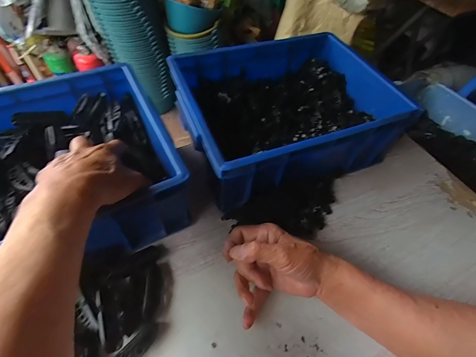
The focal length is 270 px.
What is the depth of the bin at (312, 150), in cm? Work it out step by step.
Opposite edges: (196, 146), (391, 82)
True size ≈ 36.3 cm
Size in the image = √((391 - 196)² + (146 - 82)²) = 205 px
Depth = focal length · true size / size in the image = 270 · 36.3 / 205 = 47.8 cm
